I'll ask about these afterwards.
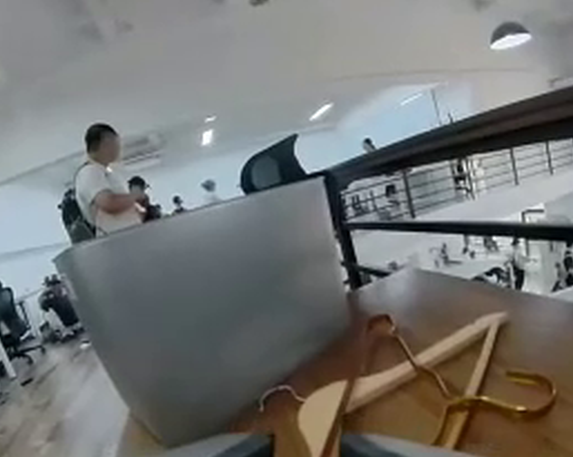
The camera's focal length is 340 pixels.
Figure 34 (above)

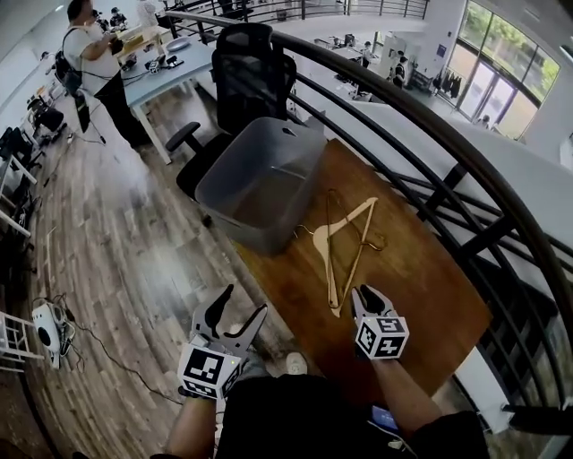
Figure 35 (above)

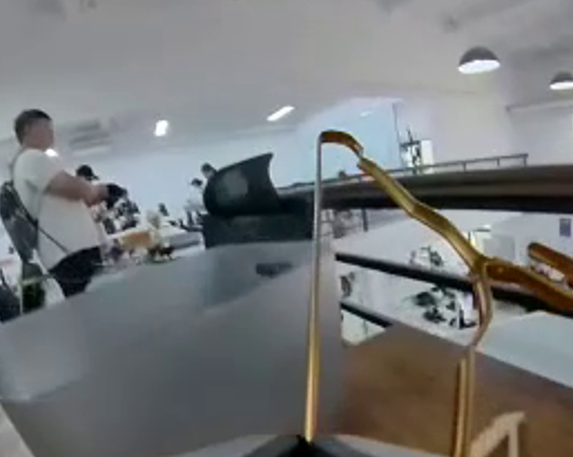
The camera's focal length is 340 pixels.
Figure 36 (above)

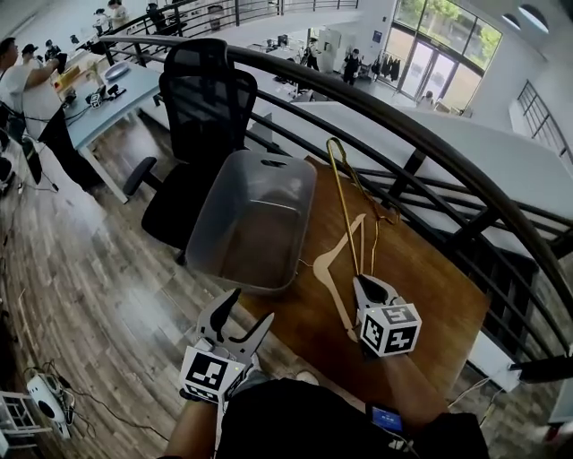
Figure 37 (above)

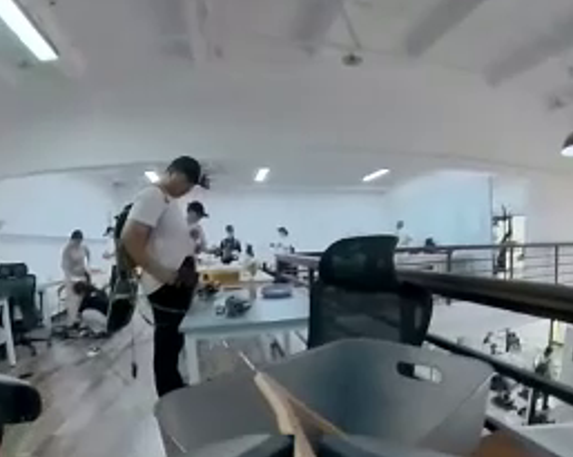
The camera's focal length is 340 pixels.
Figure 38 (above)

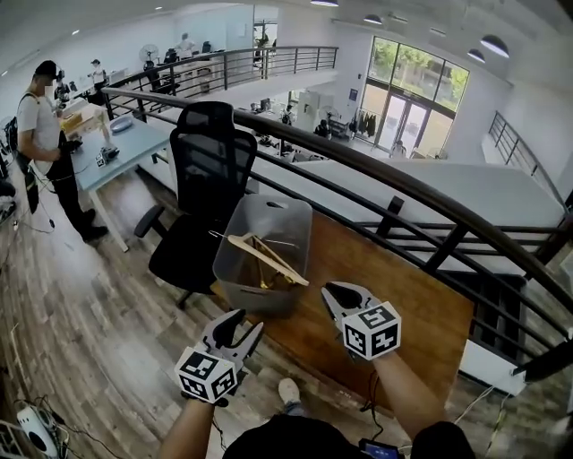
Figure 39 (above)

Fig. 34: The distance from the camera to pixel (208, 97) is 3.92 meters.
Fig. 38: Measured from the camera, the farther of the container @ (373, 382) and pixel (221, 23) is pixel (221, 23).
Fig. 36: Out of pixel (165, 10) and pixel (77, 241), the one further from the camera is pixel (165, 10).
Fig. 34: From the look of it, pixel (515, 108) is 0.50 meters from the camera.
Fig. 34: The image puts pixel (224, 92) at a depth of 3.97 meters.
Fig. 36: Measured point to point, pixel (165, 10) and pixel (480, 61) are 3.68 meters apart.
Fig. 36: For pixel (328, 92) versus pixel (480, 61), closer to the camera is pixel (480, 61).
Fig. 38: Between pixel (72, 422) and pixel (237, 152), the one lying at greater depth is pixel (237, 152).
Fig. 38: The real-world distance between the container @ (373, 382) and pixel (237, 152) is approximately 3.69 meters.
